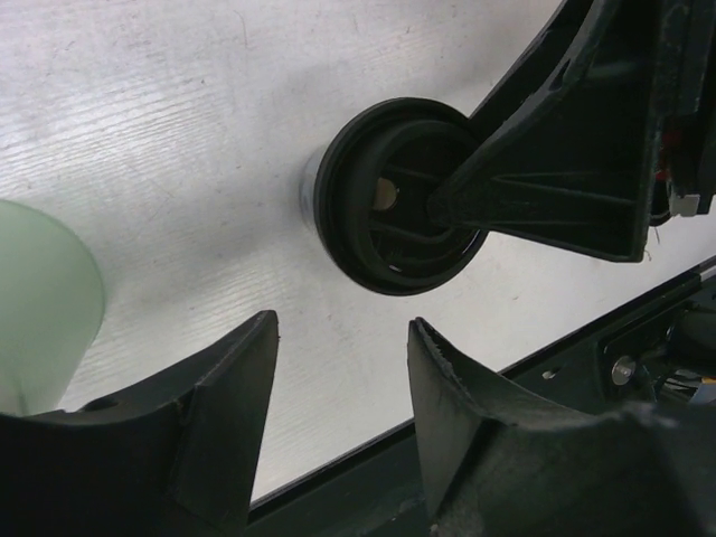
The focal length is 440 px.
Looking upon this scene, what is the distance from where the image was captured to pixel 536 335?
0.375m

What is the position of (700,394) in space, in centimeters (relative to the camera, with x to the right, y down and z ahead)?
(38.3, 13.4, 48.2)

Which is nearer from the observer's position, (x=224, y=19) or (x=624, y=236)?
(x=624, y=236)

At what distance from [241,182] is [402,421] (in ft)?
0.705

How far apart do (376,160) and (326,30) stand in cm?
13.8

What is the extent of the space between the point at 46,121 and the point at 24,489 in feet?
0.797

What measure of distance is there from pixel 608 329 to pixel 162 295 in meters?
0.384

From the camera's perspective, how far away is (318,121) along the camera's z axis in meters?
0.273

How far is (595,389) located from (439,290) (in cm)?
21.6

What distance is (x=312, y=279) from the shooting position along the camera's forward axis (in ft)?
0.962

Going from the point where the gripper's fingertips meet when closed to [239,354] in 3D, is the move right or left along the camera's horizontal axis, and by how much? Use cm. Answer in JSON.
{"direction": "left", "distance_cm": 2.2}

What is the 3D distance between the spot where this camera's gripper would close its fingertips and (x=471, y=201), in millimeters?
72

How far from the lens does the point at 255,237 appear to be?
0.900 ft

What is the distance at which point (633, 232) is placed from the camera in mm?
144

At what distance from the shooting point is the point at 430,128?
18.1 cm

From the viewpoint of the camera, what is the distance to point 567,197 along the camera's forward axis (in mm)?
155

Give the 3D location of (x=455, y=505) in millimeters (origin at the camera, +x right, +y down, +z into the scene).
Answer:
(17, 39, 74)

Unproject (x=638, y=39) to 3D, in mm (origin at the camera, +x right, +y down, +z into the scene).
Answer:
(73, -60, 112)

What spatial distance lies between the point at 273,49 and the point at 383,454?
296 millimetres

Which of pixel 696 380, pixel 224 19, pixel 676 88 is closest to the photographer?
pixel 676 88

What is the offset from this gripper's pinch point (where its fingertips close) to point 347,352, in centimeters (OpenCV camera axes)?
(-0.1, 3.9, 16.4)

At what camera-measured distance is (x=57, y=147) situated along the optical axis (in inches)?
8.96

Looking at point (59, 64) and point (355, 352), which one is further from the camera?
point (355, 352)

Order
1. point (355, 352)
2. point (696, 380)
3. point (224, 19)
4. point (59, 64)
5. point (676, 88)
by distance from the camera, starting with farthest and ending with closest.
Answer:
point (696, 380)
point (355, 352)
point (224, 19)
point (59, 64)
point (676, 88)

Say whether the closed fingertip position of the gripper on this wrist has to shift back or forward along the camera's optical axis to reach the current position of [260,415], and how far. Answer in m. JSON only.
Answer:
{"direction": "back", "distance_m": 0.026}

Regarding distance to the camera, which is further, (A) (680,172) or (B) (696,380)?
(B) (696,380)

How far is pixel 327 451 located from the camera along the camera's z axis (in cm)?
32.6
